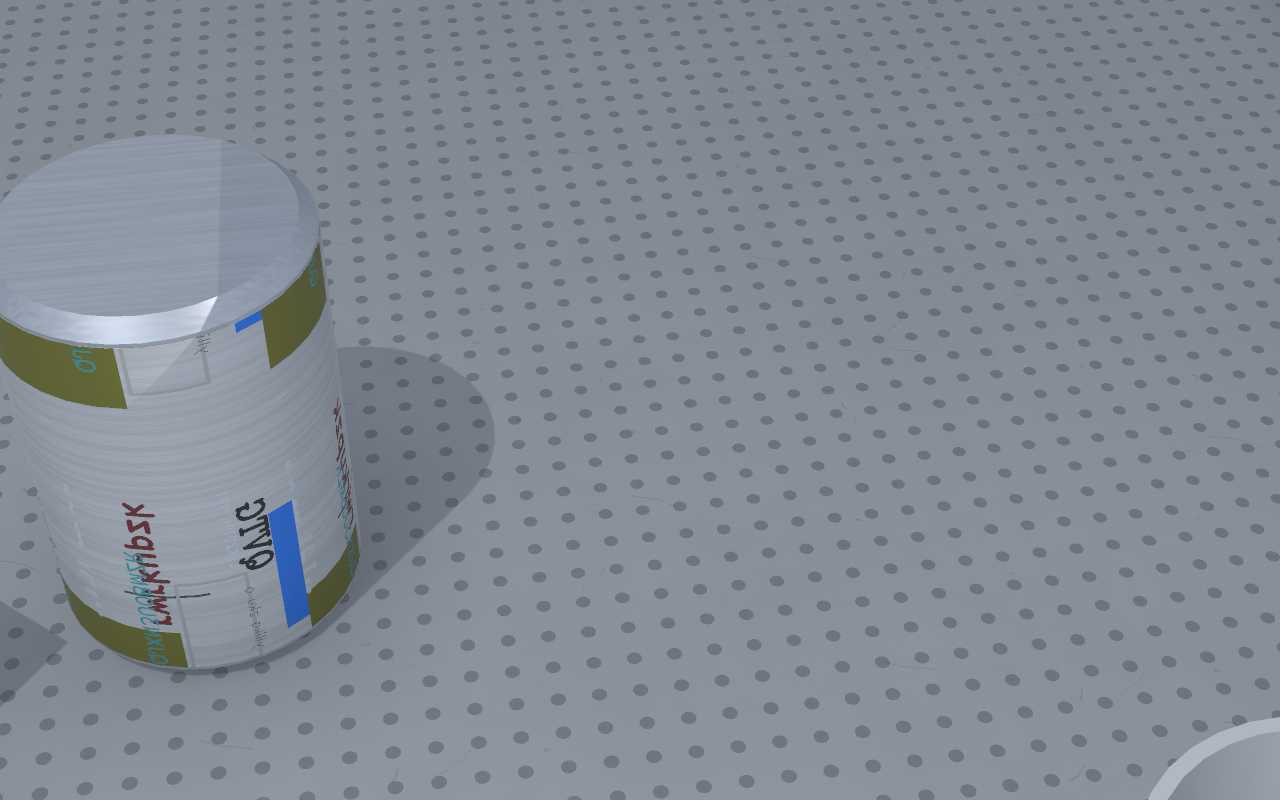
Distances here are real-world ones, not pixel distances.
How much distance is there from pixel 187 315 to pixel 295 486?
0.059 metres

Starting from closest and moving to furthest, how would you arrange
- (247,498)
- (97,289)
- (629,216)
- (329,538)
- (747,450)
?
(97,289) → (247,498) → (329,538) → (747,450) → (629,216)

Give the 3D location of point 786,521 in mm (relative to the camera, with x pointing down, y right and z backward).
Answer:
(32, 39, -482)

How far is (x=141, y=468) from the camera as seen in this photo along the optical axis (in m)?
0.392

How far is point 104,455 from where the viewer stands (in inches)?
15.38

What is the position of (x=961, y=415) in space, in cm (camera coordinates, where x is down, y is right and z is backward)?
(0.4, 9.1, -51.4)

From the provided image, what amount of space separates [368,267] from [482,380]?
0.065 m

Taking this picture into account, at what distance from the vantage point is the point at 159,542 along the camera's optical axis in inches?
16.04

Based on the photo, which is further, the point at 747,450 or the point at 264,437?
the point at 747,450

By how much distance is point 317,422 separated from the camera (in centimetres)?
41.5

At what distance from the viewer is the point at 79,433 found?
0.388 metres

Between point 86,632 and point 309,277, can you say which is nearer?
point 309,277

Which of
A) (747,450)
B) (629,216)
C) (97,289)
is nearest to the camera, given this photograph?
(97,289)

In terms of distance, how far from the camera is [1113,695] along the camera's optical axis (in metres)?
0.440

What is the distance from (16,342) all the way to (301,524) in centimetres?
8.0

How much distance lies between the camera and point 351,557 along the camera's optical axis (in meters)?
0.454

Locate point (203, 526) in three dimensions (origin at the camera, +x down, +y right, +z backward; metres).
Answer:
(0.028, -0.097, -0.406)

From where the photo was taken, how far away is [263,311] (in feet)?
1.248

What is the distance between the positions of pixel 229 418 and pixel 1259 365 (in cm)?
30.4

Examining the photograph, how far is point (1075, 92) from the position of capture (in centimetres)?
64.1

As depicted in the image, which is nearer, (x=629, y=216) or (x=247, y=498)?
(x=247, y=498)

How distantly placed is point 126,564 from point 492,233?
7.77 inches

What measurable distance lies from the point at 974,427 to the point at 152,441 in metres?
0.233
